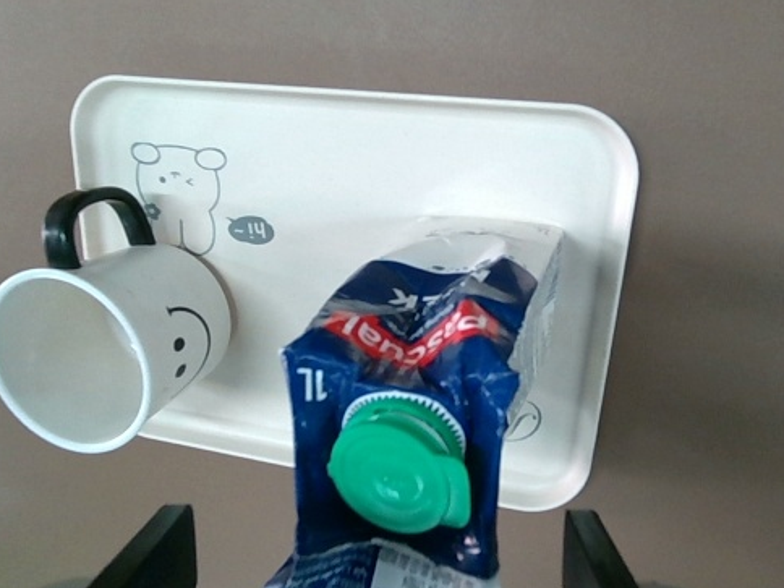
**If the right half of the photo were blacked out, could you still see the cup located at (93,342)?
1) no 2) yes**
2

**Which way should the camera turn, left or right, for the cup located at (93,342) to still be visible after whatever is at the centre of the current view has left the frame?
1) left 2) right**
1

